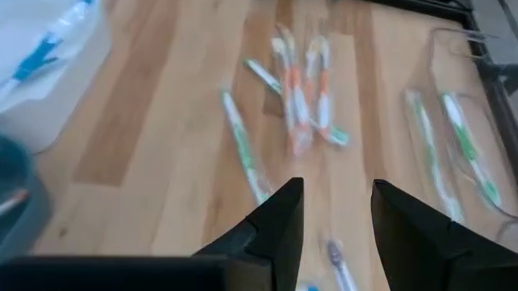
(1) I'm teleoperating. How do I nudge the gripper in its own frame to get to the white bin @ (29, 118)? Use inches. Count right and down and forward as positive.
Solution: (-10.1, 1.1, 6.9)
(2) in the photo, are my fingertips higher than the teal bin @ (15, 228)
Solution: yes
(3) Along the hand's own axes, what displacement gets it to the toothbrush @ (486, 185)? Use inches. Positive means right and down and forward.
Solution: (8.9, 6.1, 11.1)
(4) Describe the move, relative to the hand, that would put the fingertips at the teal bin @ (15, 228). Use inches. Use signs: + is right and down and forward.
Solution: (-8.9, 3.6, 4.0)
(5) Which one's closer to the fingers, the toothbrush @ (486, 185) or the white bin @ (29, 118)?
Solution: white bin
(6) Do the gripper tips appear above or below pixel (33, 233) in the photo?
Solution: above
